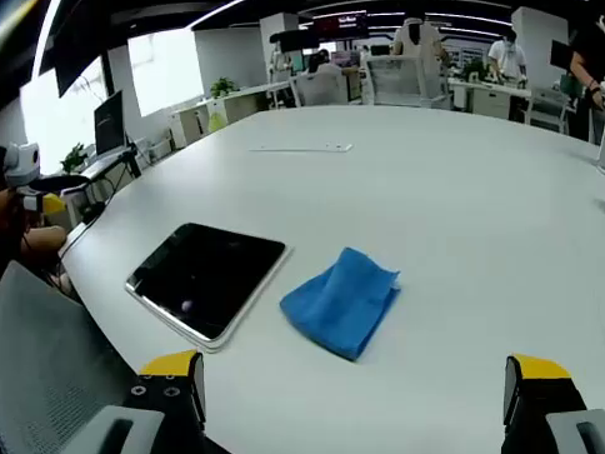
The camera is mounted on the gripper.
d(the cloth at (341, 299), the spot at (420, 279)) = 0.089 m
the table at (451, 186) or the spot at (420, 279) farther away = the table at (451, 186)
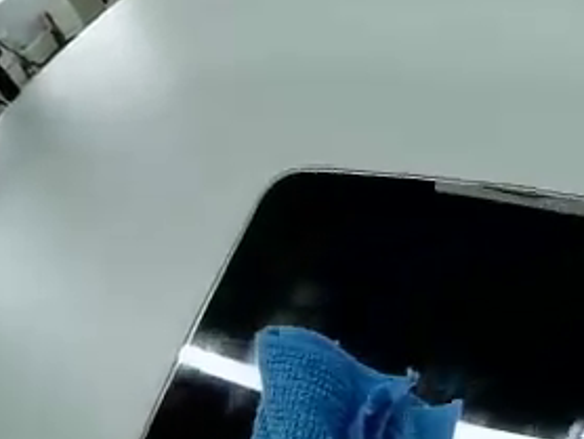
d(the white table at (225, 80), the spot at (295, 183)) = 0.147 m
the white table at (225, 80) or the blue cleaning cloth at (341, 406) farther away = the white table
